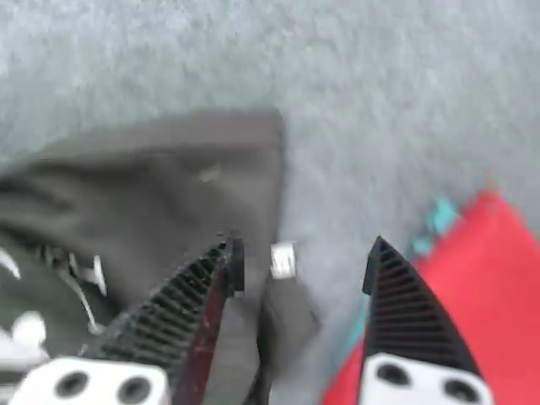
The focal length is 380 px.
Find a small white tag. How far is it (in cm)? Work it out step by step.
Position in the image: (283, 259)
Endpoints: (281, 242), (284, 279)
Apparent size = sqrt((284 - 281)**2 + (279 - 242)**2) = 37 px
Real size ~ 2.1 cm
Depth = focal length * real size / apparent size = 380 * 2.1 / 37 = 21.6 cm
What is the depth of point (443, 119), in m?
0.19
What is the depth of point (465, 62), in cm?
18.8
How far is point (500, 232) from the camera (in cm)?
17.2
